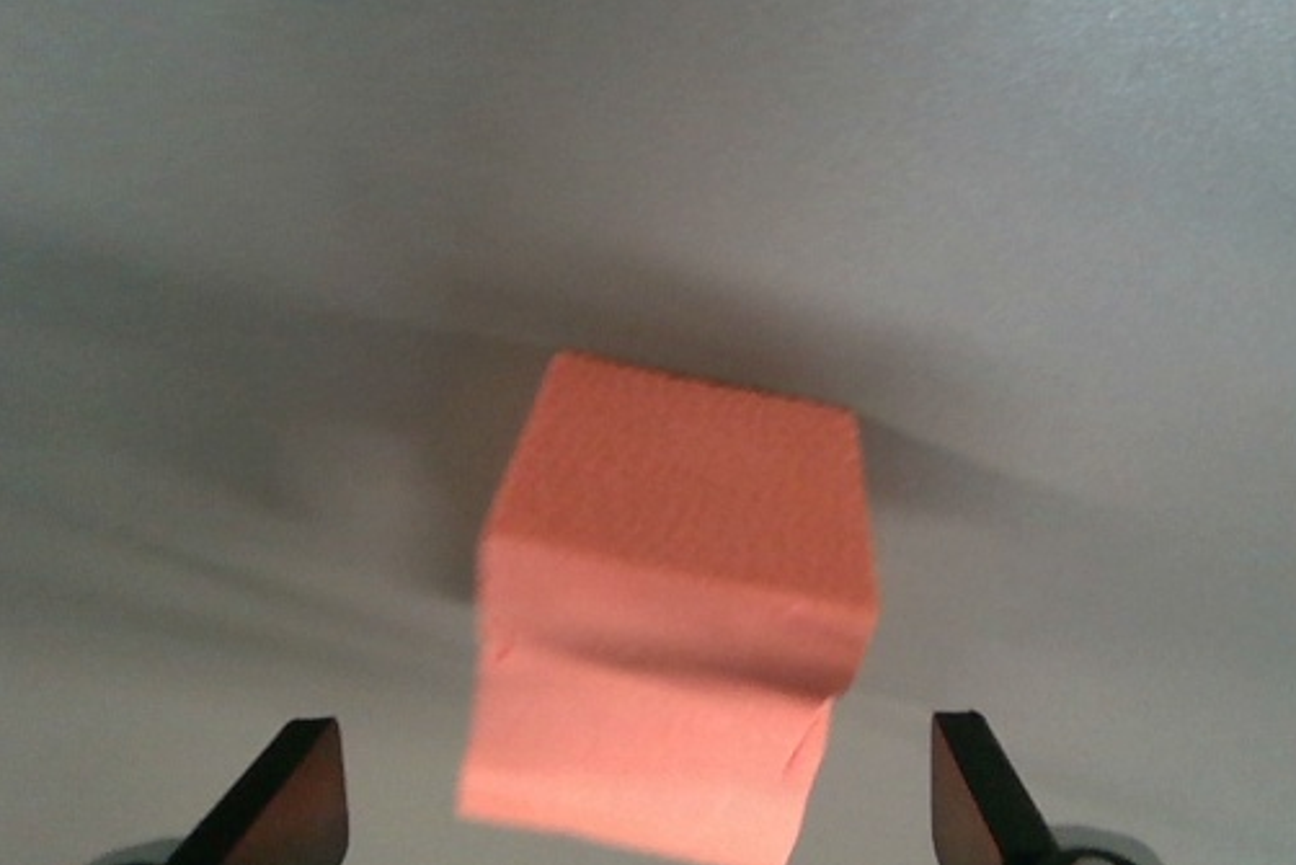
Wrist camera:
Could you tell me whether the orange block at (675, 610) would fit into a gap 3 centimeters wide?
nope
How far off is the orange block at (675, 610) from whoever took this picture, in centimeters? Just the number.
14.7
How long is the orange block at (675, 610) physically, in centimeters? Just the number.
8.3
